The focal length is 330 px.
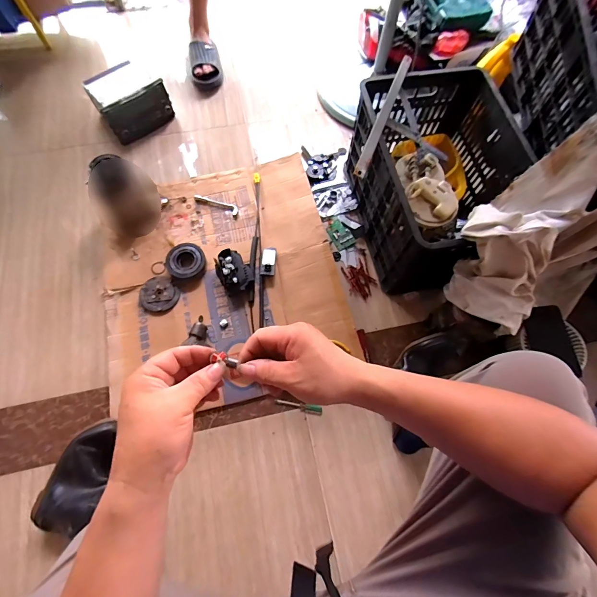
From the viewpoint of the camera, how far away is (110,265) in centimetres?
93.4

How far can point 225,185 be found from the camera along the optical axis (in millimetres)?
1024

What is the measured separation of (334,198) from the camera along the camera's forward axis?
39.83 inches

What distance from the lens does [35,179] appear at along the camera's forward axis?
106.9 centimetres

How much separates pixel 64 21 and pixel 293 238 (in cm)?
148.5

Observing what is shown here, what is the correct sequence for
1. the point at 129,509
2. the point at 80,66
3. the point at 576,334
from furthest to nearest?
the point at 80,66, the point at 576,334, the point at 129,509

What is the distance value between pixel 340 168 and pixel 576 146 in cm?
60.1

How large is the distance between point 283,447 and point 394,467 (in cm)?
27.4

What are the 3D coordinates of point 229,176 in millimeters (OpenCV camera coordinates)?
(-219, -387, 1038)

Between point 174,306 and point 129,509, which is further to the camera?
point 174,306

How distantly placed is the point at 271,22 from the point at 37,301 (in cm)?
155.1

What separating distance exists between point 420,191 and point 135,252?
781mm

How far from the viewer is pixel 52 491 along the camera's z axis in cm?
66.7

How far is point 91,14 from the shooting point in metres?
1.364

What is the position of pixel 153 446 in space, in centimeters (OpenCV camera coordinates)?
(-11.5, 11.7, 25.9)

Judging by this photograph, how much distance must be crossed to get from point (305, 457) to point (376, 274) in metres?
0.523

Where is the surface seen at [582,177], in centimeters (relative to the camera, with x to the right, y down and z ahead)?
(57.6, -24.5, 66.1)

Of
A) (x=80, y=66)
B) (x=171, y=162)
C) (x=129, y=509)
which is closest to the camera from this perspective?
(x=129, y=509)

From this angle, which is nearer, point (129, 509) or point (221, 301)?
point (129, 509)

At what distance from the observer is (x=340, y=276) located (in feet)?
3.070

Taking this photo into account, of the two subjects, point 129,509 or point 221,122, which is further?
point 221,122

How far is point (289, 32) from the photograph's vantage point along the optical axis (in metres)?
1.445

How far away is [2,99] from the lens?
1.238 meters
